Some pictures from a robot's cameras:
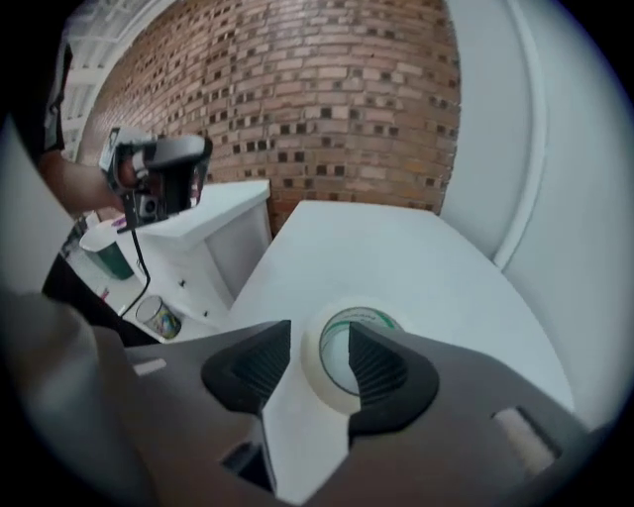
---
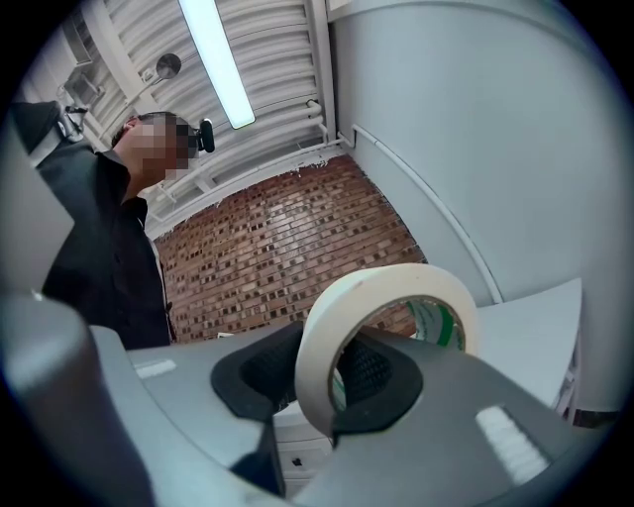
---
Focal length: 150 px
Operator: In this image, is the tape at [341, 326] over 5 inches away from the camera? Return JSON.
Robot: {"result": false}
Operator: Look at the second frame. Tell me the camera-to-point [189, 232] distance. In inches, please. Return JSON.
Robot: {"result_in": 51.6}
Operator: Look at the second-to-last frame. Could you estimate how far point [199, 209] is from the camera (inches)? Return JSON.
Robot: {"result_in": 16.3}
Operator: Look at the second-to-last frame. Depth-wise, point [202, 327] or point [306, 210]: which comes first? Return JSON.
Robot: {"result": "point [306, 210]"}
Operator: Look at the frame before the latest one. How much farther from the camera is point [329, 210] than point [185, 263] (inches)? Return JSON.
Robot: {"result_in": 6.7}
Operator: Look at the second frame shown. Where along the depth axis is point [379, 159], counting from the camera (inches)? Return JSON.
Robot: {"result_in": 41.6}
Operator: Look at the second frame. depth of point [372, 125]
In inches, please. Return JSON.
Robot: {"result_in": 35.7}
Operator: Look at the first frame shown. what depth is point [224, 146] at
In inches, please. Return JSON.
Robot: {"result_in": 23.0}
